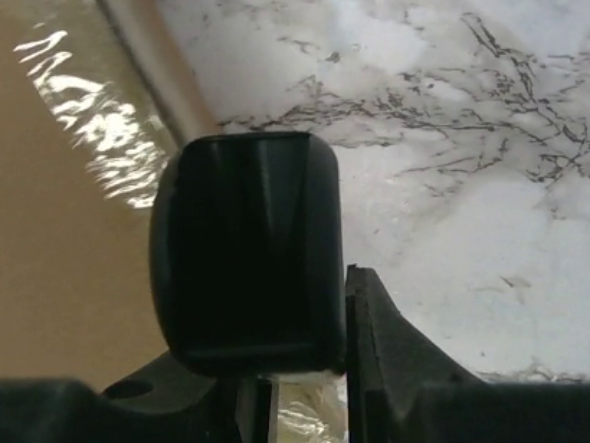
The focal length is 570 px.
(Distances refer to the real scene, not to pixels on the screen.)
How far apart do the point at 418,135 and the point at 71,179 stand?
5.07 inches

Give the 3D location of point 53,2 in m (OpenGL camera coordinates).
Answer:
(-0.077, 0.070, -0.184)

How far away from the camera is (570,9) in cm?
19.4

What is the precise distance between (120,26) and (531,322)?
0.21m

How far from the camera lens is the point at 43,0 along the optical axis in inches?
7.23

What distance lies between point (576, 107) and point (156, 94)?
157 millimetres

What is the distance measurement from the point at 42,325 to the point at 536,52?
0.22 meters

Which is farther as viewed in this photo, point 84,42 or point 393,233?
point 393,233

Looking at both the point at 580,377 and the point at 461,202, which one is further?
the point at 580,377

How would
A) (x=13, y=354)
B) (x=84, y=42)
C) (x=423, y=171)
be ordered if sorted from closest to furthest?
(x=84, y=42) < (x=423, y=171) < (x=13, y=354)

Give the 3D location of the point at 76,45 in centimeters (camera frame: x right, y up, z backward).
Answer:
(-7.1, 5.8, -18.9)

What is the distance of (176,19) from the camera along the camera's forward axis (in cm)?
19.3

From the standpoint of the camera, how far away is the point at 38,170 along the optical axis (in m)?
0.21

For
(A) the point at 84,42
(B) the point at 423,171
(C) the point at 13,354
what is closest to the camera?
(A) the point at 84,42

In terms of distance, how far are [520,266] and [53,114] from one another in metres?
0.19

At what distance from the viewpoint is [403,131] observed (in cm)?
21.1

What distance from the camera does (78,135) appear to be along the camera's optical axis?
0.665 feet

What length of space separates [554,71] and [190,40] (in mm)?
134

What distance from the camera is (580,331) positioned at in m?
0.25

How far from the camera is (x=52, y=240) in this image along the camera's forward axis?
0.22m

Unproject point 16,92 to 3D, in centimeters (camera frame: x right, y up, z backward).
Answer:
(-9.4, 4.4, -19.8)

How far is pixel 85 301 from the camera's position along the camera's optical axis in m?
0.23

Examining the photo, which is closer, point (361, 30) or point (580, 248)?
point (361, 30)
